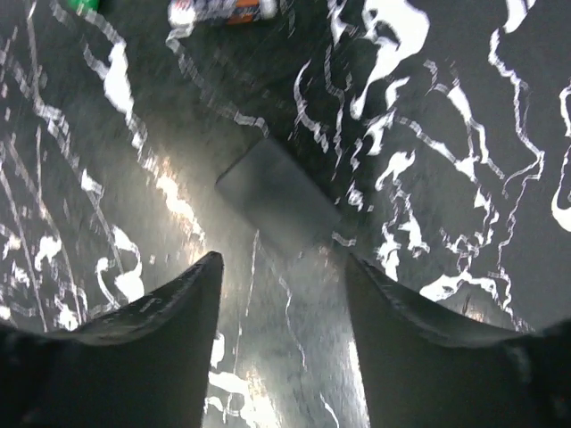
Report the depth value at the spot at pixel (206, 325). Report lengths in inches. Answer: around 4.6 in
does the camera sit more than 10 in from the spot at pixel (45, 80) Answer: no
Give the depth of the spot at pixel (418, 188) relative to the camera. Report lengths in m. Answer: around 0.175 m
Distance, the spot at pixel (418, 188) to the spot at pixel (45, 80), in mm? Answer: around 184 mm
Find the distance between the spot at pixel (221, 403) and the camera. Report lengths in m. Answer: around 0.228 m
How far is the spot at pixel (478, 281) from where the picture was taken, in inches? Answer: around 7.7 in
